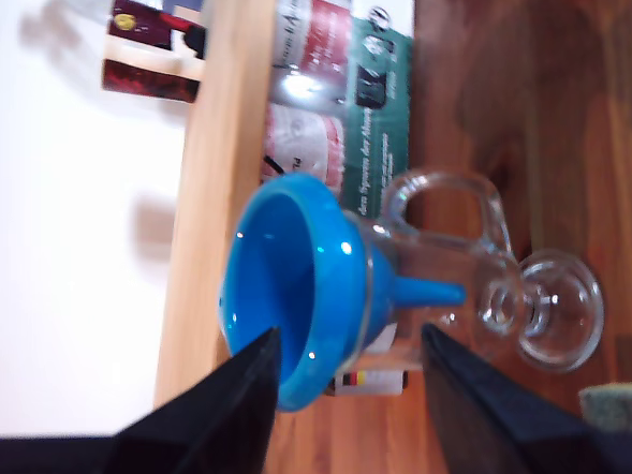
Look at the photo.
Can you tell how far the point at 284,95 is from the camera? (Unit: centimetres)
33.7 cm
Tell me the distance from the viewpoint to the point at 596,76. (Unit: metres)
0.214 m
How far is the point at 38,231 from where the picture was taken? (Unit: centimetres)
59.3 cm
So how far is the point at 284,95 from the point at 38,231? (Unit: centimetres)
40.9 cm
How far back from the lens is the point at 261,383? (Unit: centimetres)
11.0 cm
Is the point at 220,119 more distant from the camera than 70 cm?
no
